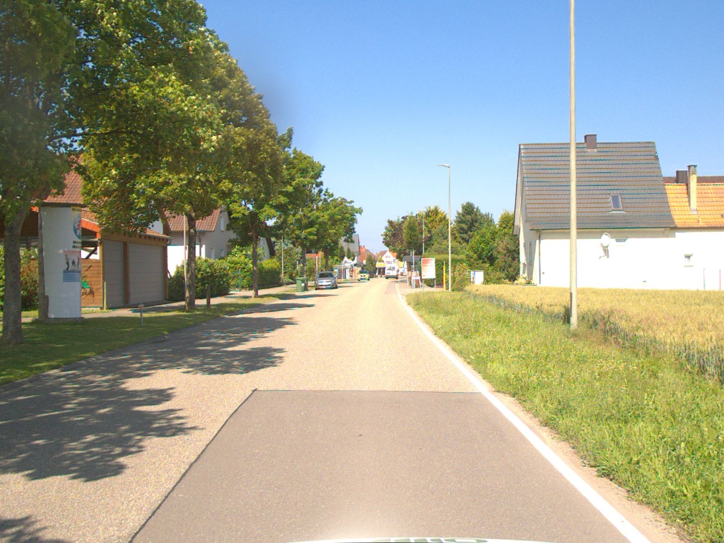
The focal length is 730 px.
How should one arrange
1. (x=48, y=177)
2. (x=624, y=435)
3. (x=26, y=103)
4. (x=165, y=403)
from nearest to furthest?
(x=624, y=435) → (x=165, y=403) → (x=48, y=177) → (x=26, y=103)

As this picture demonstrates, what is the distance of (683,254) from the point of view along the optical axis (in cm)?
4680

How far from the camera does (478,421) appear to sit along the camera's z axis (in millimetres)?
7497

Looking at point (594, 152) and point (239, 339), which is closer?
point (239, 339)

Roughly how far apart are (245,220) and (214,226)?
19.4 metres

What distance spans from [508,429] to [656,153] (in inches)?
1876

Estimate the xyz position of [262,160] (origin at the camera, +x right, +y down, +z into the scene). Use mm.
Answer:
(-3580, -3788, 26420)

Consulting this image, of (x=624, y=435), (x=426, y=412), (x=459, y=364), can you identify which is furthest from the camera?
(x=459, y=364)

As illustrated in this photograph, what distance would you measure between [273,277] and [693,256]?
38.1 metres

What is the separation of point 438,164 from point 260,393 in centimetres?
4121

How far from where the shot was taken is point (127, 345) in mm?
15967

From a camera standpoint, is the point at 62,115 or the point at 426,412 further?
the point at 62,115

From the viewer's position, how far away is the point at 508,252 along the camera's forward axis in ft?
192

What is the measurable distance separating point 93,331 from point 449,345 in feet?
31.5

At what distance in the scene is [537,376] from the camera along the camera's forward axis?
9.36 meters

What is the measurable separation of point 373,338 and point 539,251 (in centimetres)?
3323

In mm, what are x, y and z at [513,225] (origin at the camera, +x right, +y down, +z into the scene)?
(11432, -3296, 54624)

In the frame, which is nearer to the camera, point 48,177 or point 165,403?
point 165,403

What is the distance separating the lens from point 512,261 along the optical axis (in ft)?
164

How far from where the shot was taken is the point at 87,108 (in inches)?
702

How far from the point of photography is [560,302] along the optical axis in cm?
2117

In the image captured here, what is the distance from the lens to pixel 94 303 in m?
29.2

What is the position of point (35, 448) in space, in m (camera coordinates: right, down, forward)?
(-2.88, 1.48, 6.57)
